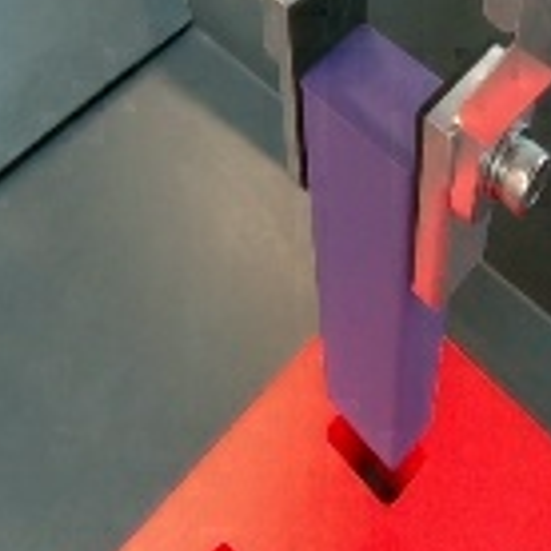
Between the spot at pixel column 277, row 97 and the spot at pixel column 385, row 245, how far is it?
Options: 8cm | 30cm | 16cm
30cm
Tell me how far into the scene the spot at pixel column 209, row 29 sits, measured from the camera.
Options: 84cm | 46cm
46cm
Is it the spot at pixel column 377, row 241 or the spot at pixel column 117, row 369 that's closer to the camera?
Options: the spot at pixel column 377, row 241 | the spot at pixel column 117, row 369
the spot at pixel column 377, row 241
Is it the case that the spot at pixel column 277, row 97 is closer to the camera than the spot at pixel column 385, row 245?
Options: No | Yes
No
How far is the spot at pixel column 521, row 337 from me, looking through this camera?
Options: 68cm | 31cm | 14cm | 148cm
31cm
